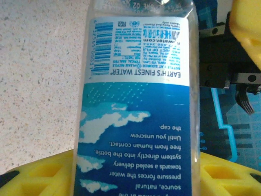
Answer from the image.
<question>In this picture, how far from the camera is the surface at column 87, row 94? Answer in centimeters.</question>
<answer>6.1 cm.</answer>
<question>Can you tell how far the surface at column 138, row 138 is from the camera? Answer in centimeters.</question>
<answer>5.5 cm.</answer>
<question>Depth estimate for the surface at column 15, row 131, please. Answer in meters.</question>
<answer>0.211 m.</answer>
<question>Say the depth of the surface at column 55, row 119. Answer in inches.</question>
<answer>10.3 in.</answer>
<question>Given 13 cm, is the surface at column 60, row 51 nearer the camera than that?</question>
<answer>No.</answer>
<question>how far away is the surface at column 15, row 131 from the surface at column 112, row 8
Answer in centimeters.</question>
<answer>22.3 cm.</answer>
